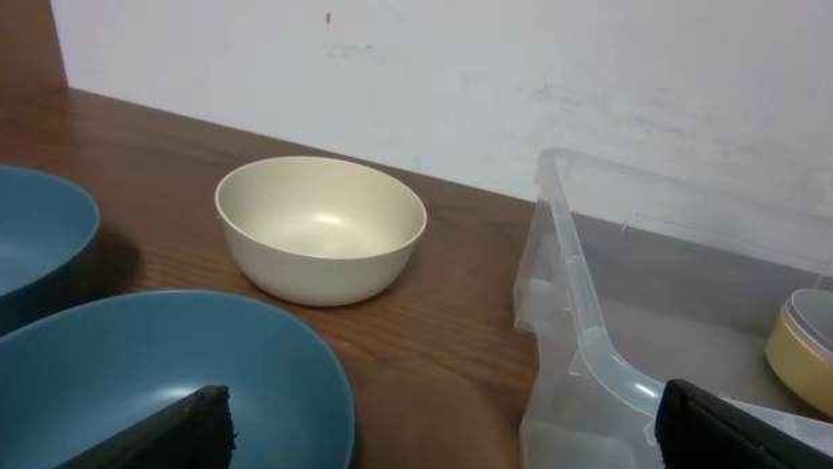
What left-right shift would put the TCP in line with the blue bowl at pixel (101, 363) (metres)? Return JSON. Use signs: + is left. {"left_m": 0.182}
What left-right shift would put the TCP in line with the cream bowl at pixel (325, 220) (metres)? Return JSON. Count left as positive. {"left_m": 0.109}
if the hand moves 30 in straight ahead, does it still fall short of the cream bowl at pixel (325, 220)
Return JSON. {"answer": false}
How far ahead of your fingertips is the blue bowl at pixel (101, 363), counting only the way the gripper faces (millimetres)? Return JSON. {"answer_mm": 117}
